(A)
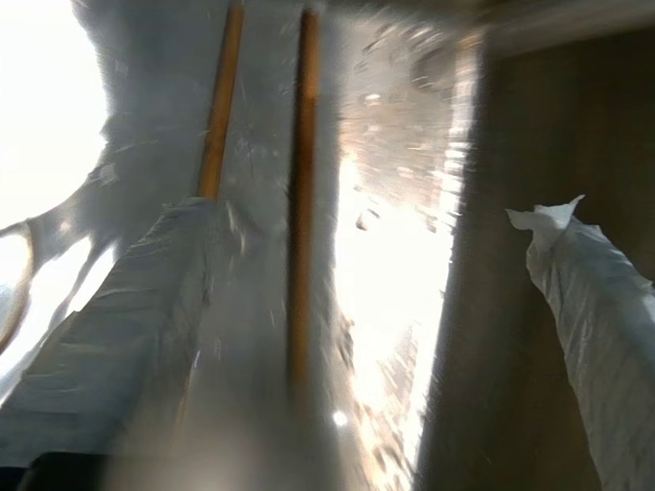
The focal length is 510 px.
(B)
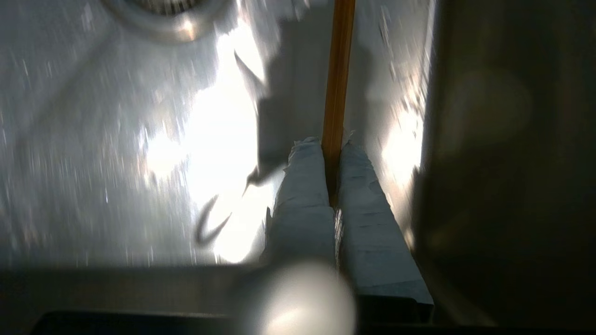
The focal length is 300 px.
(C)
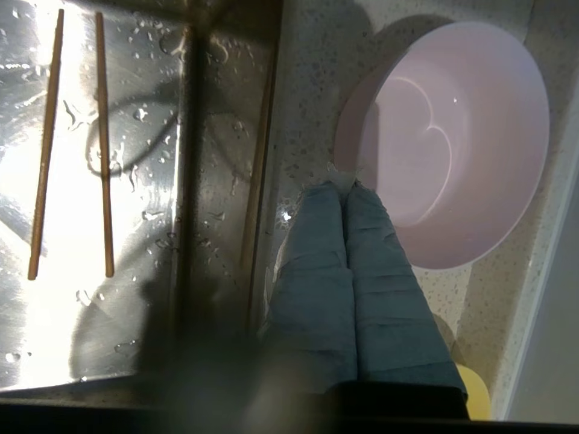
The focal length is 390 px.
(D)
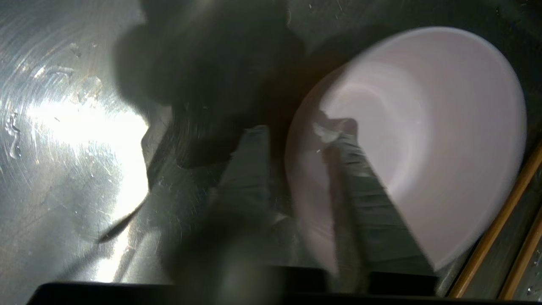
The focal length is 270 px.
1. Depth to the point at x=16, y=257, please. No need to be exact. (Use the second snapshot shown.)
I'd say 285 mm.
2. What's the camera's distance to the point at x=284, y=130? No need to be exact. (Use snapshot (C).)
Depth: 215 mm.
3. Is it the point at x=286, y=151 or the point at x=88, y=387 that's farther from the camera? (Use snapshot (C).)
Looks like the point at x=88, y=387.
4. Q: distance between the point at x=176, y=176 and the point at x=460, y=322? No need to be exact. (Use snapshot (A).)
It's about 187 mm.
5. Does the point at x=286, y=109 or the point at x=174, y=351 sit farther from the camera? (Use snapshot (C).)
the point at x=174, y=351
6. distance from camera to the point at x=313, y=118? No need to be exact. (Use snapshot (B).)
Close to 288 mm.
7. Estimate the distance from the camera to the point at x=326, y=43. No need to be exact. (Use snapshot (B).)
Roughly 274 mm.
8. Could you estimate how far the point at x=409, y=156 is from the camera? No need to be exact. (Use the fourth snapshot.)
180 mm.
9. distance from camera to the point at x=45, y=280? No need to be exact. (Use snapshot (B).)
Roughly 291 mm.
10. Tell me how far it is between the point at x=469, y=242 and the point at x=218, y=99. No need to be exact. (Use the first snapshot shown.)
Estimated: 167 mm.
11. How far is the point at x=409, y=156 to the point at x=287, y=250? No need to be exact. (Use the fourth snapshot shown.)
Looks like 101 mm.
